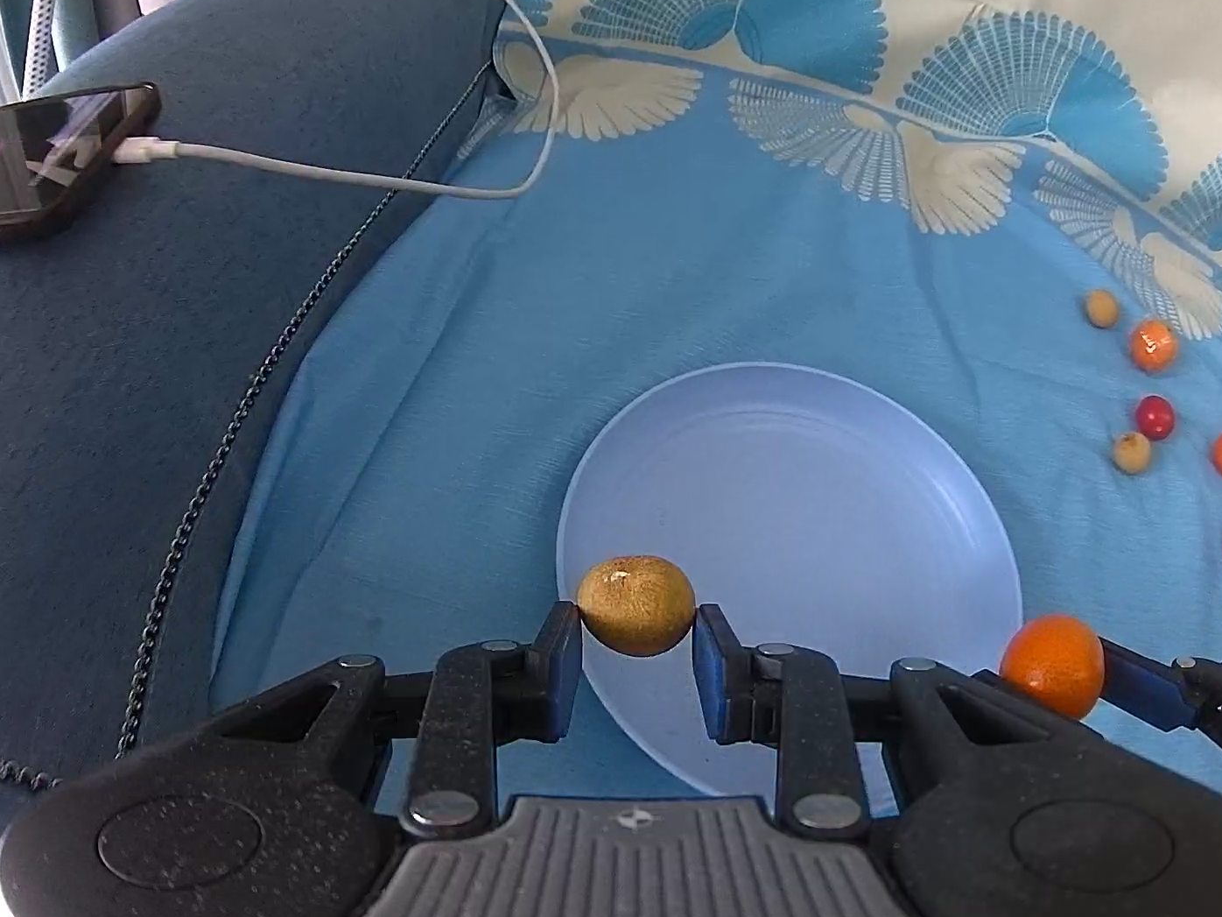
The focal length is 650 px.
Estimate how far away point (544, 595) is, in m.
0.244
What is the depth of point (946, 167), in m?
0.449
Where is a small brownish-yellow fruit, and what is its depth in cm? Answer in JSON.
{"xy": [634, 604], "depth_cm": 14.0}
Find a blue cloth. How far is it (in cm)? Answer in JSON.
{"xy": [659, 296], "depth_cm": 33.9}
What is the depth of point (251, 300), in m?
0.222
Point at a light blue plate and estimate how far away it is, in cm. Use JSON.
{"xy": [965, 489], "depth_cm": 27.3}
